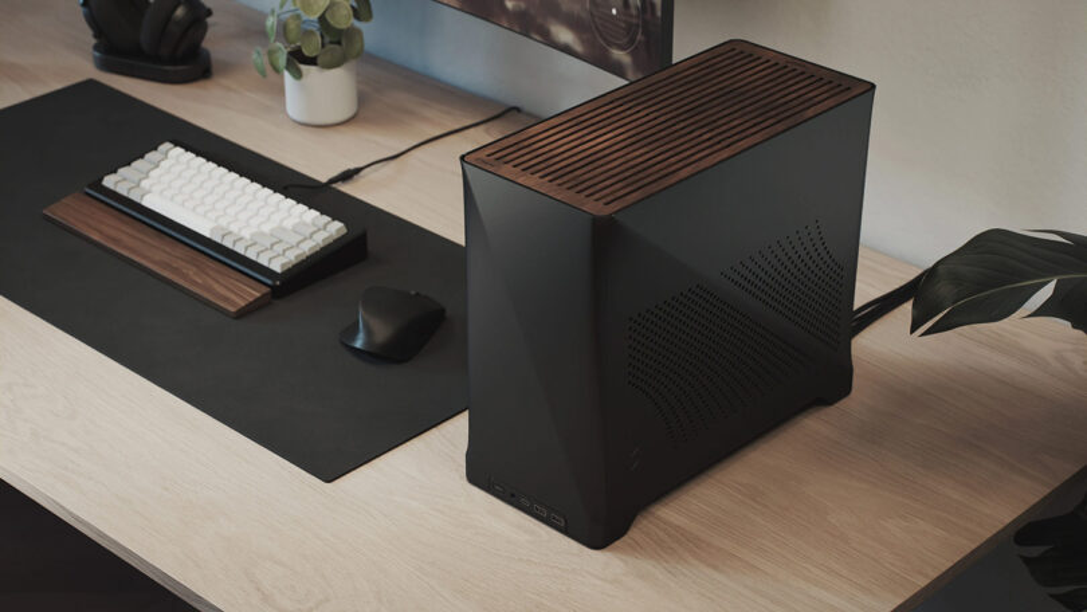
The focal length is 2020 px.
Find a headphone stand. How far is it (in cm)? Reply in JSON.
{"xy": [152, 66], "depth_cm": 246.3}
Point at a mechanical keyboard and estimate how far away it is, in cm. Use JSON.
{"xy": [231, 218], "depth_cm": 211.0}
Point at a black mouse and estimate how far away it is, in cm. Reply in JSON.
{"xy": [393, 324], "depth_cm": 194.7}
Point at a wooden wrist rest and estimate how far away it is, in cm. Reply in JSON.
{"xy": [160, 254], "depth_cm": 209.3}
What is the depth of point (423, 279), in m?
2.077
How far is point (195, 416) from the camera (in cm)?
187.6
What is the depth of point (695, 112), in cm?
177.6
